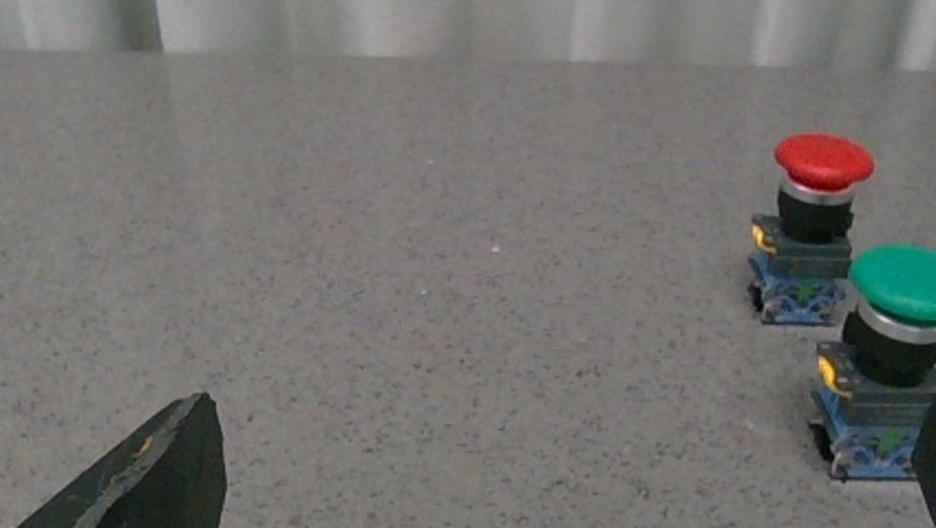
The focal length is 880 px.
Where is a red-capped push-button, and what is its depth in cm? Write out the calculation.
Position in the image: (822, 162)
Opposite edges: (778, 162), (873, 162)
Apparent span = 873 - 778 = 95 px
Physical span ≈ 3.6 cm
Distance from the camera = focal length · physical span / apparent span = 880 · 3.6 / 95 = 33.3 cm
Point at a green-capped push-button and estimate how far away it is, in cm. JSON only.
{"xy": [915, 283], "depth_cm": 27.2}
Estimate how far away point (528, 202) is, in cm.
47.5
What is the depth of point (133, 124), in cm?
56.2
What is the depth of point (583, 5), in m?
0.656
